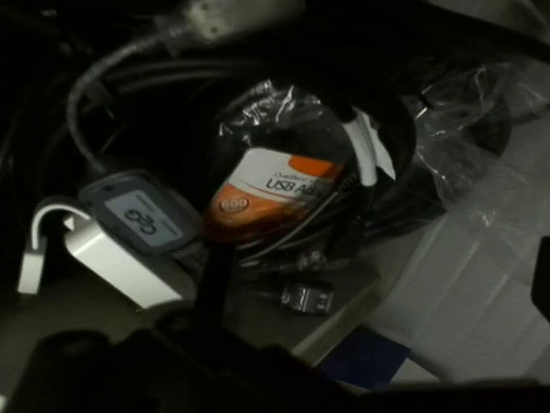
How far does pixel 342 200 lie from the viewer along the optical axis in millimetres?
305

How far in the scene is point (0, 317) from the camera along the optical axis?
0.348 metres

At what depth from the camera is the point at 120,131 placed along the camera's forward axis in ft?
0.939

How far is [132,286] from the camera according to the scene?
1.090 ft

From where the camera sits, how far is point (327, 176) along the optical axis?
29.8 centimetres

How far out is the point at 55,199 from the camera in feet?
1.030

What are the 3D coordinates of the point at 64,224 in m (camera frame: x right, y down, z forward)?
(-0.124, 0.011, 0.333)

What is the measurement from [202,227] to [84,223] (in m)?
0.065

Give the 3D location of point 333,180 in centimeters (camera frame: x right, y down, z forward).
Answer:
(3.3, -1.4, 30.0)

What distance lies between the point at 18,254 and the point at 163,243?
0.317ft

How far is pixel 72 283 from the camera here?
376 mm

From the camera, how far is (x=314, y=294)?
1.126 ft

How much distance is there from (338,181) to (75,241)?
0.507 ft

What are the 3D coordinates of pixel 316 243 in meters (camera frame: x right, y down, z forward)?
(0.025, 0.022, 0.325)

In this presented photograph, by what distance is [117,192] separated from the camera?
29.5cm
